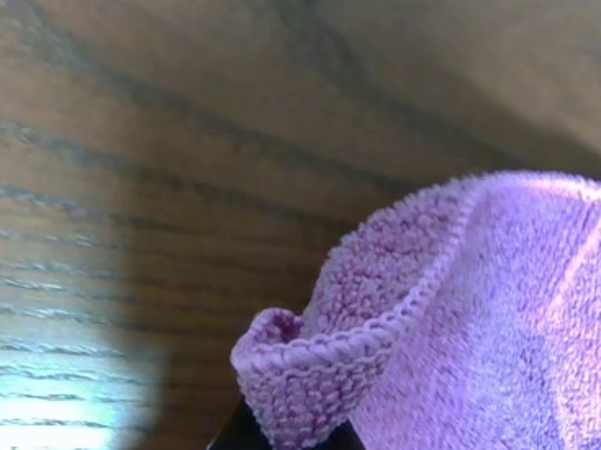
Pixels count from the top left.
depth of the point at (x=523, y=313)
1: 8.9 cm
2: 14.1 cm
2
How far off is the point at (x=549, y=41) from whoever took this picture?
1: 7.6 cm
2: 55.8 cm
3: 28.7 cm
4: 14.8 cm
4
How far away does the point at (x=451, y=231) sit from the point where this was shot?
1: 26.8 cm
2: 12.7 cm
2
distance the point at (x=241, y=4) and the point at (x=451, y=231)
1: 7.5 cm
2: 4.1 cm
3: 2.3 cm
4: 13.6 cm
1
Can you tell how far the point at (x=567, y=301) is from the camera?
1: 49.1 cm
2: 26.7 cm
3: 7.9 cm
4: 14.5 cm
4
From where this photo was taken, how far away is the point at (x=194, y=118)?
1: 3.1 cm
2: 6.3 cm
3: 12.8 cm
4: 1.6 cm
3
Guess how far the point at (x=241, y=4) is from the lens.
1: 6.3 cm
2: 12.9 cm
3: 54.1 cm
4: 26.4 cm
2
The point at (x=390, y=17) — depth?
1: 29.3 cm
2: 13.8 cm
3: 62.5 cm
2
